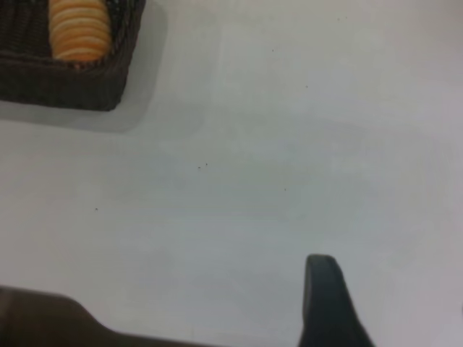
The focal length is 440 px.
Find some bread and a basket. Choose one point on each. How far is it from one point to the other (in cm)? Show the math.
Bread: at (79, 22), depth ≈ 46.3 cm
Basket: at (36, 79), depth ≈ 43.5 cm
Difference across the image ≈ 7.4 cm
Depth difference = 46.3 - 43.5 = 2.8 cm
Straight-line distance = √(difference across the image² + depth difference²) = √(7.4² + 2.8²) = 7.9 cm
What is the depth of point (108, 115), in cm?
49.6
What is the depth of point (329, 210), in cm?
45.7
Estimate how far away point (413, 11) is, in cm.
58.3
